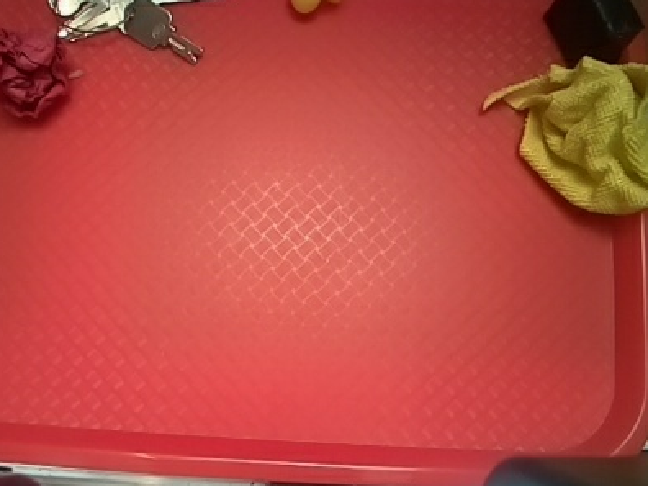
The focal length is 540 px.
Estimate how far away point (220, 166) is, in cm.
30.6
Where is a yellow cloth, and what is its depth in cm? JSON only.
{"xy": [601, 136], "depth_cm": 25.8}
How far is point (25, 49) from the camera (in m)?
0.294
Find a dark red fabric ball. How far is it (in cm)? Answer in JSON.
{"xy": [25, 74], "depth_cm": 29.6}
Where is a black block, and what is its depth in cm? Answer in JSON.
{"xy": [593, 7], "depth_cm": 26.9}
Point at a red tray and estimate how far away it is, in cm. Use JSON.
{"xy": [262, 324], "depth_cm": 29.6}
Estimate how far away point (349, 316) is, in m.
0.296
